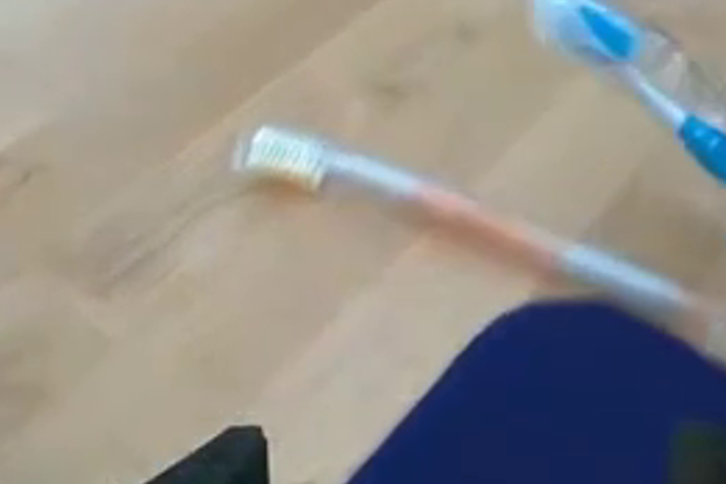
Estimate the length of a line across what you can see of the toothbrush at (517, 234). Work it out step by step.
Physical span ~ 17.8 cm
Endpoints: (244, 143), (687, 292)
Apparent span = sqrt((687 - 244)**2 + (292 - 143)**2) = 467 px
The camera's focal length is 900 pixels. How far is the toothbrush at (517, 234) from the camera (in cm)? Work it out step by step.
Distance from the camera = focal length * physical span / apparent span = 900 * 17.8 / 467 = 34.3 cm
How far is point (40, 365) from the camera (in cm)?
29.1
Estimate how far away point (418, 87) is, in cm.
38.2
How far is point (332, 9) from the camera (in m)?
0.404
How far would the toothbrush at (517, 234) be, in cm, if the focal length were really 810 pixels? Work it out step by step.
Distance from the camera = focal length * physical span / apparent span = 810 * 17.8 / 467 = 30.9 cm
